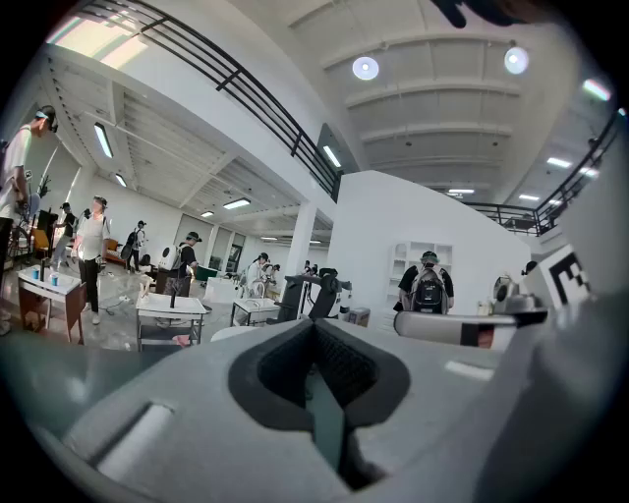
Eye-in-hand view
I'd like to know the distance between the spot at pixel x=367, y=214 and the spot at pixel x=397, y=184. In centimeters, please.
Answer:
about 98.0 cm
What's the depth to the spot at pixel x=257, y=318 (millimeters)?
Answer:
about 1933 mm
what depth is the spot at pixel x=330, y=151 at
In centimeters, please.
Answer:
about 513.8 cm
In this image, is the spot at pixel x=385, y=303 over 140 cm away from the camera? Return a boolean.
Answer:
true
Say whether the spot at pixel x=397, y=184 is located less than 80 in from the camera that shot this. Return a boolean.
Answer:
false
